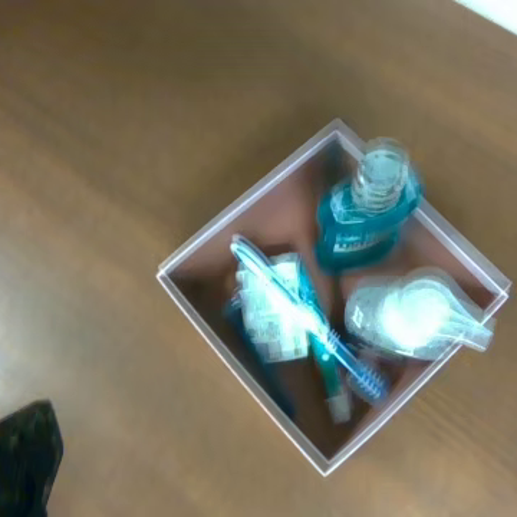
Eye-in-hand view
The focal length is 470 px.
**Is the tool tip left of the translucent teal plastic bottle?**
yes

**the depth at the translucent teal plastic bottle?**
Depth: 30.3 centimetres.

